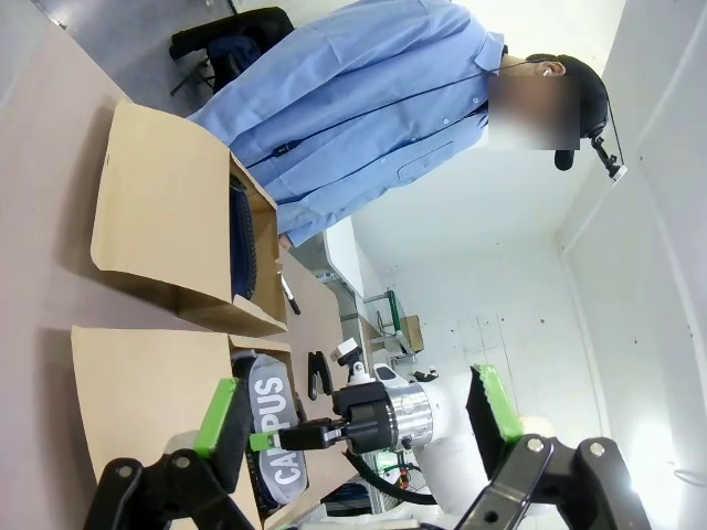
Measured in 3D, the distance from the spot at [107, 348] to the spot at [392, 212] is 11.4 feet.
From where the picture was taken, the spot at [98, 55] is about 4.3 feet away.
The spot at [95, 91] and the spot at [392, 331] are 7.5 feet apart.
